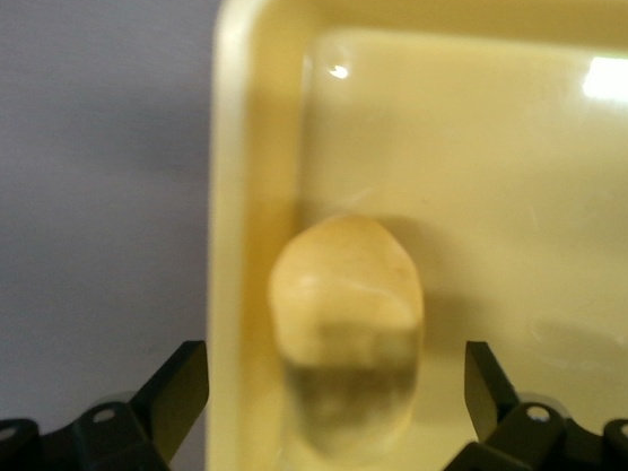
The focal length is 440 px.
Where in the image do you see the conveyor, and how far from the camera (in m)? Can't see any conveyor.
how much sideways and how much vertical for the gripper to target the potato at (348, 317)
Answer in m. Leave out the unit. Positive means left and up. (-0.004, +0.019)
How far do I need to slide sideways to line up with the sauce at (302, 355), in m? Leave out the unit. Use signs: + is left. Not in frame.
